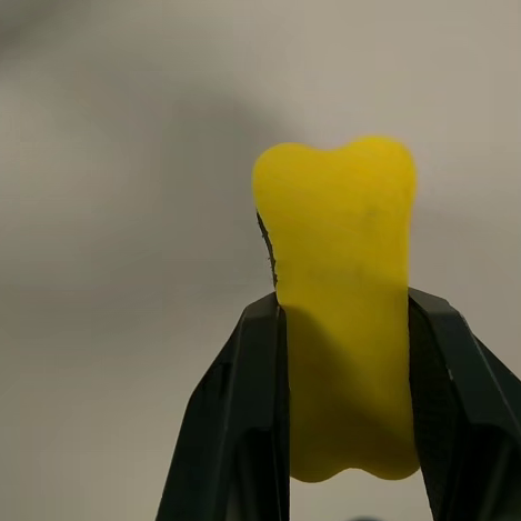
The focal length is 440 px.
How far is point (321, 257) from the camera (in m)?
0.086
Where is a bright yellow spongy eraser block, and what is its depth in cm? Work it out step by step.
Location: (334, 208)
Edges: (333, 150), (342, 468)
Size in the image = sqrt((342 - 333)**2 + (468 - 150)**2) = 318 px
Actual size ~ 6.6 cm
Depth = focal length * actual size / size in the image = 440 * 6.6 / 318 = 9.1 cm
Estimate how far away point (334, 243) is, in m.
0.086
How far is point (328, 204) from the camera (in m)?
0.088
